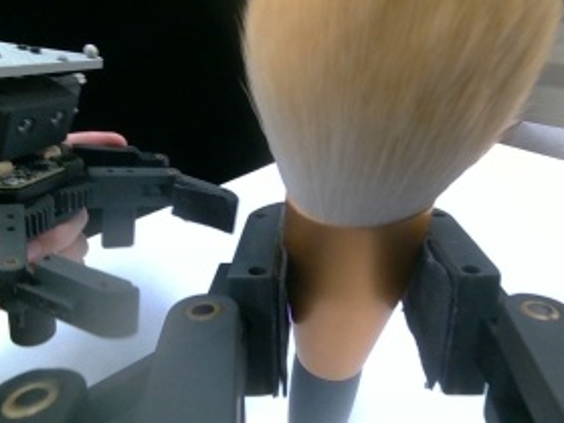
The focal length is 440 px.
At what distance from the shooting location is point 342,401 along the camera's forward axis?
134 mm

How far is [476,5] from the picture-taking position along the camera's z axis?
0.166 feet

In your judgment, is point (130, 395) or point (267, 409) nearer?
point (130, 395)

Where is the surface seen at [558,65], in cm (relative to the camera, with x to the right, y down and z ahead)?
(87.1, -45.8, 132.2)

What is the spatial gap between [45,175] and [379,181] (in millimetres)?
196

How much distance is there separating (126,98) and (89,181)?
0.82m

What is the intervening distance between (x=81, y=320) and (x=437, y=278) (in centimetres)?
13.5

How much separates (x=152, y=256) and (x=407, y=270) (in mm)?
378

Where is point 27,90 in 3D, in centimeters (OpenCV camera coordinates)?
(-12.0, -5.7, 21.3)

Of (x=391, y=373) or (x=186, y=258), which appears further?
(x=186, y=258)

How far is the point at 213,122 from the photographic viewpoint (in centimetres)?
105.5

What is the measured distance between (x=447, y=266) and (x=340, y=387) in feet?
0.22

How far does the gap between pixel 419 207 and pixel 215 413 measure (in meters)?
0.05

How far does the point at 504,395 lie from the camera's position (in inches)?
2.61

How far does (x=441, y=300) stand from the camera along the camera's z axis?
7.6 centimetres

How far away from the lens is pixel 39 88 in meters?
0.22

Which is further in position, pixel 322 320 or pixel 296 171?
pixel 322 320

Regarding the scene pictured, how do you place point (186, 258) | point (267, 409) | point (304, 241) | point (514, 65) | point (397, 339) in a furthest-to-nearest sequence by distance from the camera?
point (186, 258) > point (397, 339) > point (267, 409) > point (304, 241) > point (514, 65)

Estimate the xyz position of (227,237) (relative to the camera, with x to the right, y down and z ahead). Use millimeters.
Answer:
(-52, 25, 431)

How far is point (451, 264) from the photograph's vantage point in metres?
0.07

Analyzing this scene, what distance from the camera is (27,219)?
19.6 centimetres

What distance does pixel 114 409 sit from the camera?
0.06 metres

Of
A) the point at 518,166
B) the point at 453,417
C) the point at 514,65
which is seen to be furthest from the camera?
the point at 518,166
